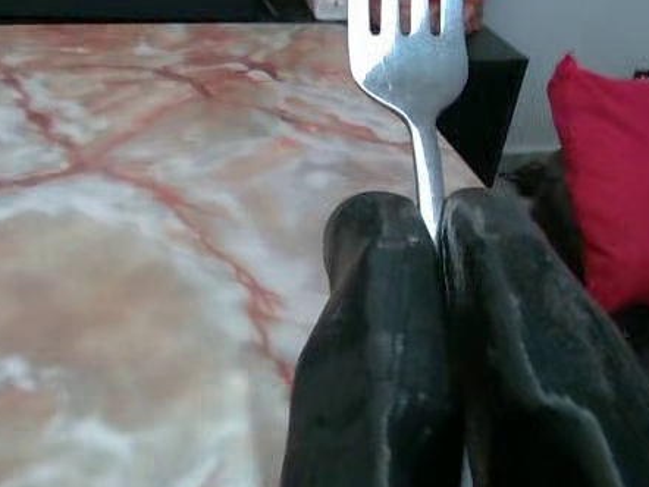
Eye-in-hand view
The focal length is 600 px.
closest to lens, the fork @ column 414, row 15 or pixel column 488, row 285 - Pixel column 488, row 285.
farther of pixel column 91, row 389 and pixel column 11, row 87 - Pixel column 11, row 87.
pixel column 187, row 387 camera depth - 29 cm.
